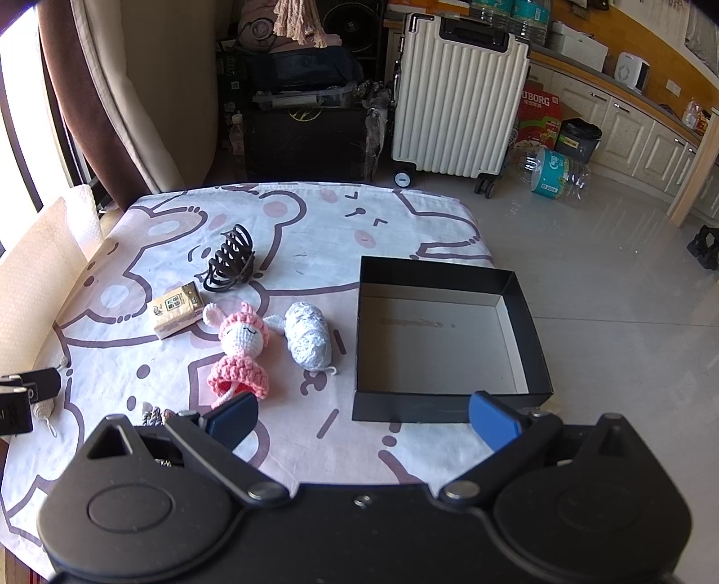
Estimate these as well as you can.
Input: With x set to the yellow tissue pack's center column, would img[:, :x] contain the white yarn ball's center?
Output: no
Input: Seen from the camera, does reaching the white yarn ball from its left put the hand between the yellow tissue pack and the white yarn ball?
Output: yes
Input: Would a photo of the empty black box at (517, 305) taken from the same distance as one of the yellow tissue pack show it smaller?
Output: no
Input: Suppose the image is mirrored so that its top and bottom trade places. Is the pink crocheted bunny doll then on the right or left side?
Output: left
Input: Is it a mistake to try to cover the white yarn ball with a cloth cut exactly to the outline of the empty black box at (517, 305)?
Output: no
